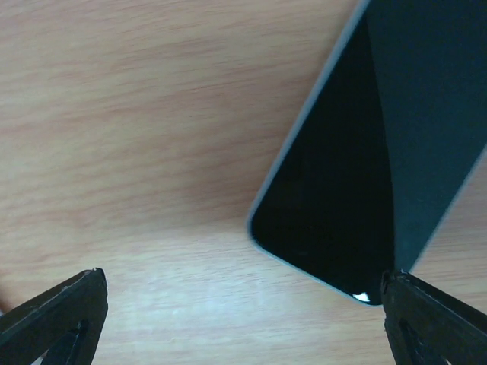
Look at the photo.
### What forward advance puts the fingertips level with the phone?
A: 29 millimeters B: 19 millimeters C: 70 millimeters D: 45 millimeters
D

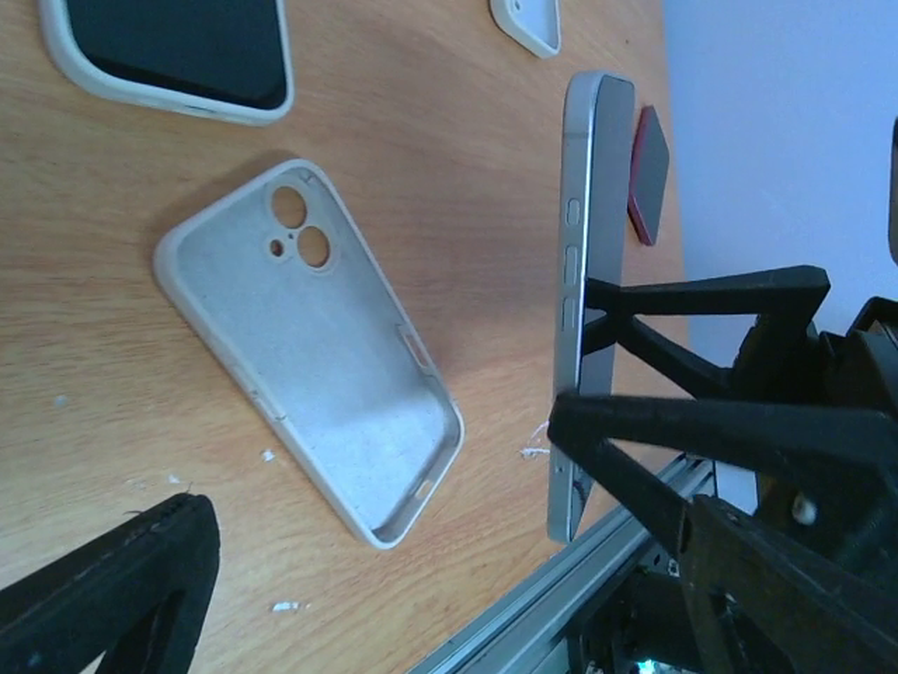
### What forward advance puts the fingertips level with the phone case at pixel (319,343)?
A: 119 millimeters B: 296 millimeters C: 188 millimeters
A

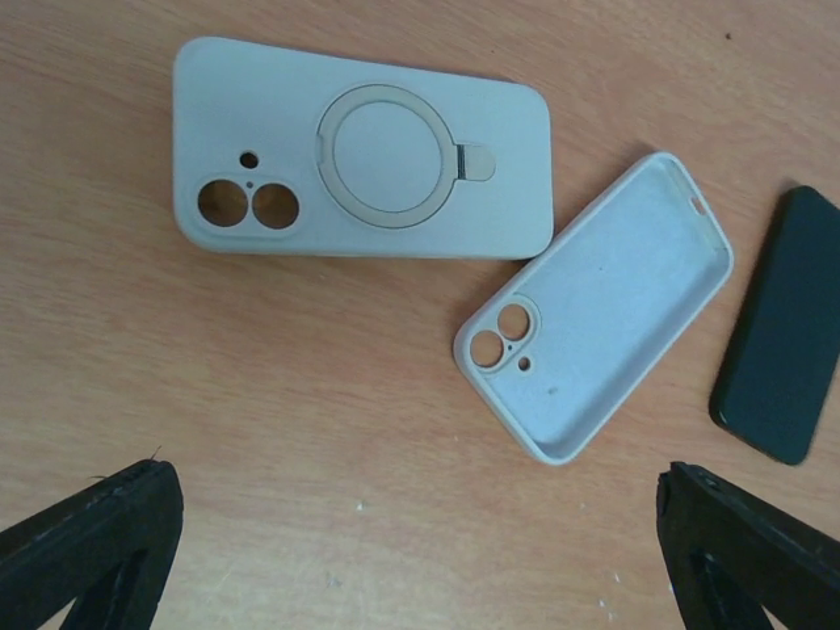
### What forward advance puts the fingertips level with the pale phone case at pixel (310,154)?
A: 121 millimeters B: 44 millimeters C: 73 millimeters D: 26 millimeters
A

